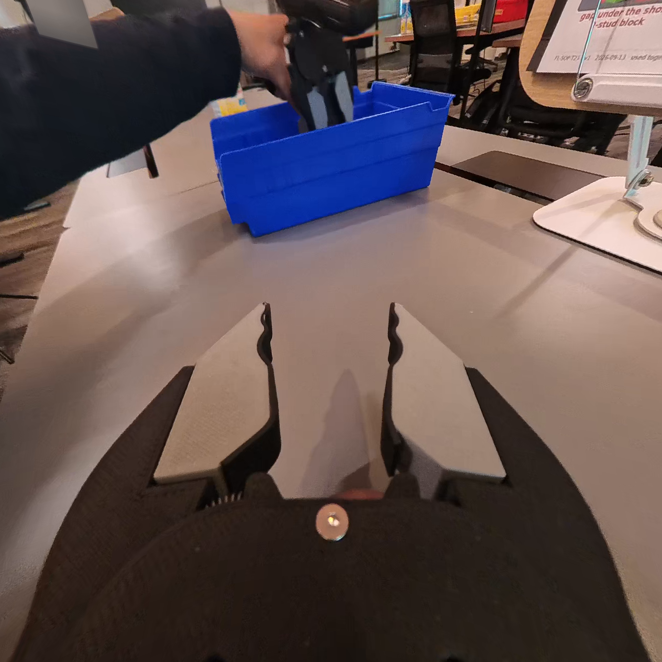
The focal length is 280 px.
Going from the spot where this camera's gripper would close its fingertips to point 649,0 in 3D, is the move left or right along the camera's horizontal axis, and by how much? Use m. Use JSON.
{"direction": "right", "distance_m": 0.204}

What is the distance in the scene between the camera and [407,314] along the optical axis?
4.72 inches

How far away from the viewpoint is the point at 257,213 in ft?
1.13

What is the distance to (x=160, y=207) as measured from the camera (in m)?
0.49

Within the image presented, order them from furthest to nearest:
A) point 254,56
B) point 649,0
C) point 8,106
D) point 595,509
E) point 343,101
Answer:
1. point 343,101
2. point 254,56
3. point 8,106
4. point 649,0
5. point 595,509

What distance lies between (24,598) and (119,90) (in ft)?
1.30

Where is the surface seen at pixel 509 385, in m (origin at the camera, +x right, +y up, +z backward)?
(0.121, -0.037, -0.188)

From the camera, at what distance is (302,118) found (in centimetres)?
39.3

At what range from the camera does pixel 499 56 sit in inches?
172.47

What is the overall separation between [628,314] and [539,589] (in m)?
0.27

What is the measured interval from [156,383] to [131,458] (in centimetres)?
19.2

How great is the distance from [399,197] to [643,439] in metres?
0.36

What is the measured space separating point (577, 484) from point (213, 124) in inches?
22.64

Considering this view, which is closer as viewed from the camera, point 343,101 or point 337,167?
point 337,167

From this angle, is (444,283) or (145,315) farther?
(145,315)

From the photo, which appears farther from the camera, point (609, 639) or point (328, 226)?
point (328, 226)

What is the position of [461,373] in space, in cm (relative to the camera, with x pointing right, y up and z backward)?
(4.1, -1.4, -8.9)

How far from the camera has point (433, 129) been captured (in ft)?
1.12

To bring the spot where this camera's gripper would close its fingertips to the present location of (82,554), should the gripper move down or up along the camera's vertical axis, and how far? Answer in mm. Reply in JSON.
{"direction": "down", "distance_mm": 54}

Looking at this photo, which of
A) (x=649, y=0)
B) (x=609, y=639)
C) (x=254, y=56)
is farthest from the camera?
(x=254, y=56)

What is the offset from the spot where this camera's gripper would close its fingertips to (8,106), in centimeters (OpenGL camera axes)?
(-26.7, 17.2, -7.8)

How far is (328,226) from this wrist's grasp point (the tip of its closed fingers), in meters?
0.25

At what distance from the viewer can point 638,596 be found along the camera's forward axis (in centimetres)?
11.7

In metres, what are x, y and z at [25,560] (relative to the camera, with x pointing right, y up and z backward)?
(-0.171, -0.128, -0.156)

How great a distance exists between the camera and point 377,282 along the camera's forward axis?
0.906 ft

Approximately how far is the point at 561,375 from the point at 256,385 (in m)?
0.21

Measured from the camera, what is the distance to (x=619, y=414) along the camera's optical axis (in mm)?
166
